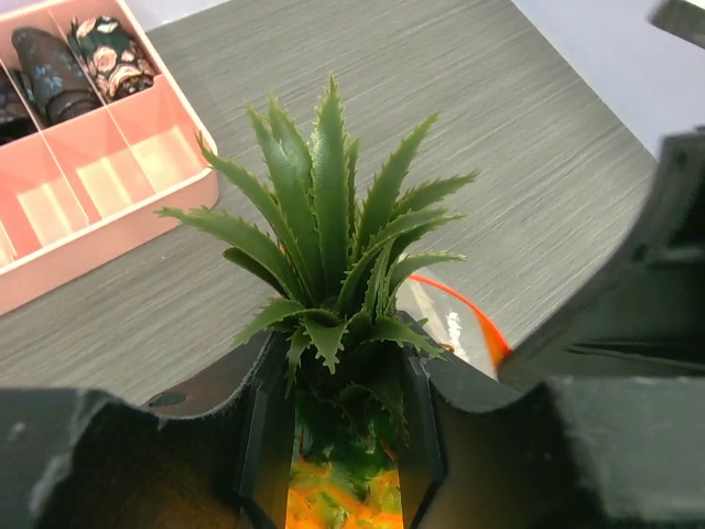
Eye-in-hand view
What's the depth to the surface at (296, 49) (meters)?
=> 0.532
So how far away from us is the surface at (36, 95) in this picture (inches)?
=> 15.3
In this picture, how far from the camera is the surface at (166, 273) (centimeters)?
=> 42.3
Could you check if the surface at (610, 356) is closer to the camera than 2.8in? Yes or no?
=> no
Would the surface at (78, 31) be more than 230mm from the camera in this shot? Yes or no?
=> yes
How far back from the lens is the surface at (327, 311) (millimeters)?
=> 112
